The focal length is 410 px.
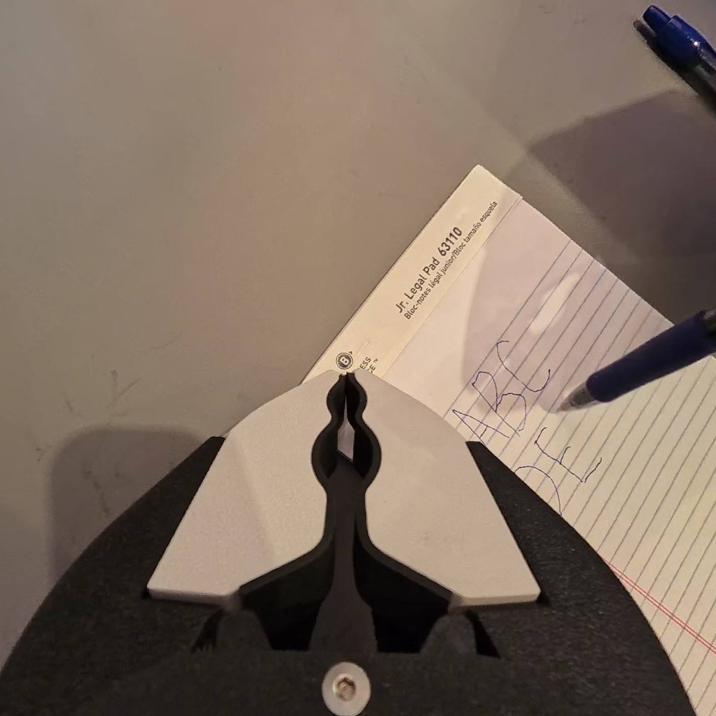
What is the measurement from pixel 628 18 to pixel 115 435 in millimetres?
289

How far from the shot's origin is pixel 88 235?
148 millimetres

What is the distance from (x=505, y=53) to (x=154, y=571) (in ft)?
0.772

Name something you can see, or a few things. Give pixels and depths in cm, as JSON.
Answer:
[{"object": "notepad", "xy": [656, 520], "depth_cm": 15.9}, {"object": "pen", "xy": [688, 350], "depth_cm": 11.2}, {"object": "grey counter", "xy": [178, 175], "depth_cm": 15.9}]

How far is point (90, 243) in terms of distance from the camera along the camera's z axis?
5.82 inches

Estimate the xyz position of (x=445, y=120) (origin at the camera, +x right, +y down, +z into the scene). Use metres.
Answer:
(0.035, -0.097, 0.185)

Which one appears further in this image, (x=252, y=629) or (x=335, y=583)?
(x=335, y=583)

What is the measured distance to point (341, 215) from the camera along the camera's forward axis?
167 millimetres

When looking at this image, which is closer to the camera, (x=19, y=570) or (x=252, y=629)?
(x=252, y=629)

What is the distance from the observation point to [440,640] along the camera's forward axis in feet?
0.177

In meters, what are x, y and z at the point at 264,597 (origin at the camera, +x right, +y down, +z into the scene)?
(-0.015, 0.038, 0.061)

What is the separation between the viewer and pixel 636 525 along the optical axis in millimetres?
157

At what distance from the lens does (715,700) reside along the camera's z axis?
0.479 ft

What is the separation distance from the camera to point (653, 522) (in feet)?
0.520

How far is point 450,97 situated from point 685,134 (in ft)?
0.370

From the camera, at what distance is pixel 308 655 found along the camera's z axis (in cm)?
4.8
